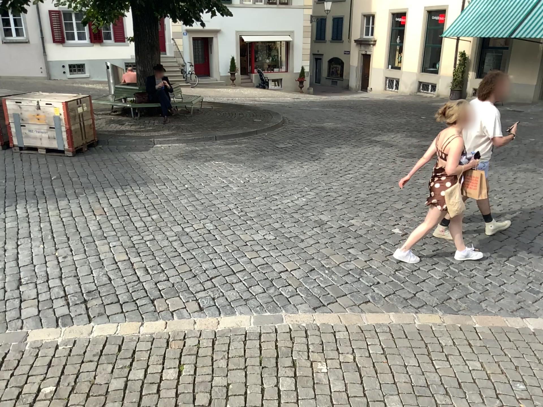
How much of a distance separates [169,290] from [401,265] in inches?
90.0

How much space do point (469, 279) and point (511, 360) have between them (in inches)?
45.2

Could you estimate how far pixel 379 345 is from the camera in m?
3.37

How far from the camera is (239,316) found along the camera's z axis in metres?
3.73

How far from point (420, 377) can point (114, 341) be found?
7.21 feet

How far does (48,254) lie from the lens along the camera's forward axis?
459 cm

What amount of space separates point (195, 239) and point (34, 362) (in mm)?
2130

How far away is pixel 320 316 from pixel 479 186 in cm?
199

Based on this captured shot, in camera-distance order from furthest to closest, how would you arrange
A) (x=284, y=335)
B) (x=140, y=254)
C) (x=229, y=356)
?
(x=140, y=254) > (x=284, y=335) > (x=229, y=356)

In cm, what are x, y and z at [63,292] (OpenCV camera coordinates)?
(-178, 78, 395)

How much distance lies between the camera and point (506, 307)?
3.90 meters

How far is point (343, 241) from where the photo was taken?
5.00 meters

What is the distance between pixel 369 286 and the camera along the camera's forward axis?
4184 millimetres

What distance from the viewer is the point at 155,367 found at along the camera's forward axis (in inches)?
122

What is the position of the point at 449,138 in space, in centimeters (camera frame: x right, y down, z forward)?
(169, -61, 416)

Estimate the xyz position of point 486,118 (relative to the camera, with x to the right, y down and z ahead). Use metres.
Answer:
(2.23, -0.87, 4.59)

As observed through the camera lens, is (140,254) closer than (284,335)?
No

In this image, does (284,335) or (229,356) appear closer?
(229,356)

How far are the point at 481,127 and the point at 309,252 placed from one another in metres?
2.17

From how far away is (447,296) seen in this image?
13.3 feet

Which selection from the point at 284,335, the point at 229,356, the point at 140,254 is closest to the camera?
the point at 229,356

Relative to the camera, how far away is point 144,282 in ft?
13.6
